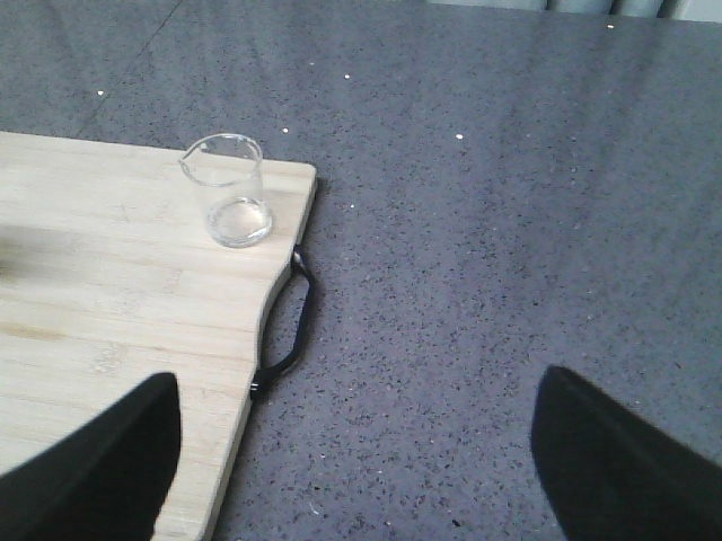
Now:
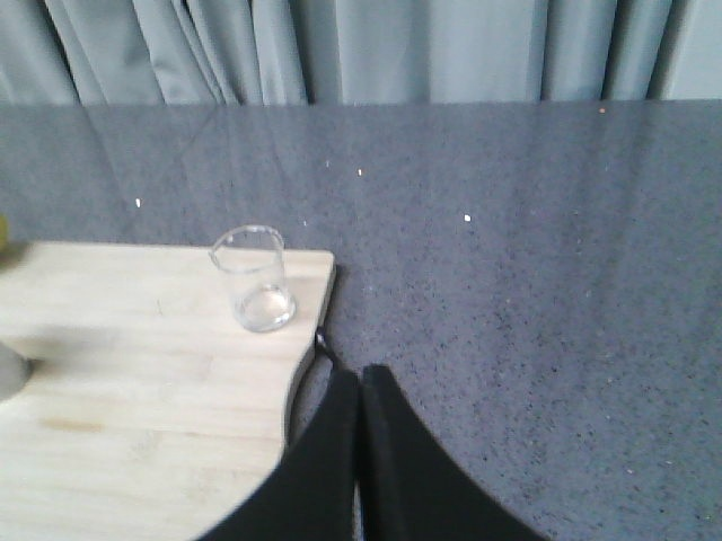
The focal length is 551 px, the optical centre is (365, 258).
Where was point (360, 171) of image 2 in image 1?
[347, 76]
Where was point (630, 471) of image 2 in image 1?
hidden
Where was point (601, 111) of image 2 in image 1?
[610, 26]
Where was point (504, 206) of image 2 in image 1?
[499, 126]
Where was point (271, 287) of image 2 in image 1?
[247, 201]
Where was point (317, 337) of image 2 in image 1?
[294, 256]
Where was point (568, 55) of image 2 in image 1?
out of view
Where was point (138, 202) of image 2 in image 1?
[100, 92]
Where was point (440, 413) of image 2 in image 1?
[417, 340]
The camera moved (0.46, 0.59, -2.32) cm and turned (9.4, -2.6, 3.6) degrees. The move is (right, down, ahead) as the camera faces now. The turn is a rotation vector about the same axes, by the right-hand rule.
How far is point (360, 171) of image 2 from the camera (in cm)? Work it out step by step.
In image 1: (347, 76)
Lens distortion: small
Without the rotation = (347, 76) rotated by (-9.4, 2.6, -3.6) degrees = (364, 173)
Disparity in x = 364 − 360 = 4 px, too small to triangulate
Depth ≈ 59.7 cm
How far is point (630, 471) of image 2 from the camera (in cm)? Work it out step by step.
In image 1: hidden, so can't triangulate
Depth ≈ 31.5 cm
